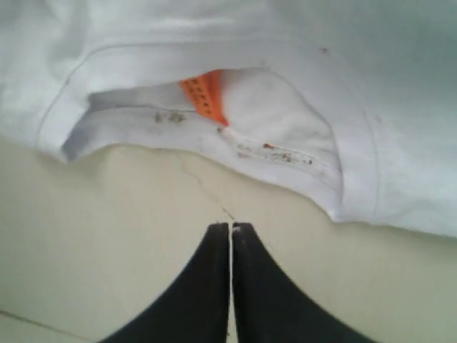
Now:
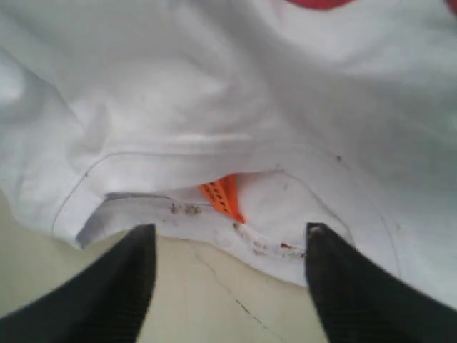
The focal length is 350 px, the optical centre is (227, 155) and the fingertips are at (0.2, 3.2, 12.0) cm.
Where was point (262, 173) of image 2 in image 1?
[246, 71]
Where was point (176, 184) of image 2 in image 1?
[157, 79]
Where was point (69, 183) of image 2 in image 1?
[51, 91]
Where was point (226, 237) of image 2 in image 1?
[210, 144]
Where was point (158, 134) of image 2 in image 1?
[140, 22]
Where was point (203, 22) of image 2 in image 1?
out of view
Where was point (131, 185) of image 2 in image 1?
[112, 83]
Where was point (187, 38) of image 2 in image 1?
out of view
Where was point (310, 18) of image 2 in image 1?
out of view
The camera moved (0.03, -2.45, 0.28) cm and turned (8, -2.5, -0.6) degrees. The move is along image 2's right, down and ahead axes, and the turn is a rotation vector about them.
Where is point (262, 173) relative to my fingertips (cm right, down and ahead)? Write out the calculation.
Same point in image 1: (246, 71)
Lens distortion: small
With the camera's turn undone = (246, 71) rotated by (-8, 2.5, 0.6) degrees = (261, 121)
Parallax in y = 121 − 173 = -52 px
Pixels from centre = 121 − 155 = -34 px
Depth = (focal length × move down − pixels from centre × move ahead) / parallax = (350 × (-2.45) − (-34) × 0.28) / (-52) = (-857.5 − (-9.52)) / (-52) = -847.98 / (-52) = 16.3 cm
Right of the camera = (x − centre x) × depth / focal length = (262 − 227) × 16.3 / 350 = 1.6 cm
Down from the camera = (y − centre y) × depth / focal length = (173 − 155) × 16.3 / 350 = 0.8 cm
Offset = (right, down, depth) − fingertips = (1.6, 0.8, 16.3) − (0.2, 3.2, 12.0) = (1.4, -2.4, 4.3) cm
Would the fingertips close on that exact spot? no
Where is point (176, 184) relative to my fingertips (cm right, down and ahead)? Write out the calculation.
Same point in image 1: (157, 79)
Lens distortion: small
With the camera's turn undone = (157, 79) rotated by (-8, 2.5, 0.6) degrees = (175, 129)
Parallax in y = 129 − 184 = -55 px
Pixels from centre = 129 − 155 = -26 px
Depth = (focal length × move down − pixels from centre × move ahead) / parallax = (350 × (-2.45) − (-26) × 0.28) / (-55) = (-857.5 − (-7.28)) / (-55) = -850.22 / (-55) = 15.5 cm
Right of the camera = (x − centre x) × depth / focal length = (176 − 227) × 15.5 / 350 = -2.3 cm
Down from the camera = (y − centre y) × depth / focal length = (184 − 155) × 15.5 / 350 = 1.3 cm
Offset = (right, down, depth) − fingertips = (-2.3, 1.3, 15.5) − (0.2, 3.2, 12.0) = (-2.5, -1.9, 3.5) cm
Would the fingertips close on that exact spot? no
